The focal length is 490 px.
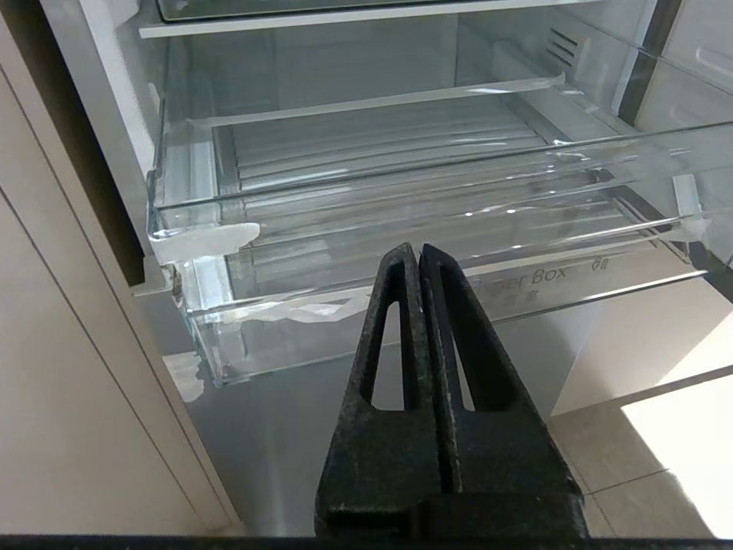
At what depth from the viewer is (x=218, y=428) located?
652 mm

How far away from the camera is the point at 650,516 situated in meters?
1.04

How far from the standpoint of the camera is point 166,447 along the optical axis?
2.564ft

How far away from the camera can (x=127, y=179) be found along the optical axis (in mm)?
461

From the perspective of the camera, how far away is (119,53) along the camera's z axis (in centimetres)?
39.5

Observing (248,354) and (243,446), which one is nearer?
(248,354)

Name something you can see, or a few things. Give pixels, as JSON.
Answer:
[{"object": "drawer", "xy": [343, 205]}]

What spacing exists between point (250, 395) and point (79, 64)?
39.8 cm

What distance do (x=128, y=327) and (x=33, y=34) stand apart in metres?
0.33

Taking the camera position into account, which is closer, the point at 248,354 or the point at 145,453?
the point at 248,354

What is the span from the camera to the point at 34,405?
2.117 feet

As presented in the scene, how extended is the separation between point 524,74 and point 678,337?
2.310 ft

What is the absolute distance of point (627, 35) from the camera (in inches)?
19.08

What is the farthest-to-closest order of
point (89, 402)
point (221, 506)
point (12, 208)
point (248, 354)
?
point (221, 506) > point (89, 402) > point (12, 208) > point (248, 354)

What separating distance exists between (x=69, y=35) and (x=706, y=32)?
1.652ft

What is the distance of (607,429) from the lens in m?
1.19

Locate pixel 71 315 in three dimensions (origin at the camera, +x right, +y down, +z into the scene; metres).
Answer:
(-0.339, 0.047, 0.568)

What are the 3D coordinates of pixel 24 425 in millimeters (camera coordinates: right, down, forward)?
(-461, 202, 665)
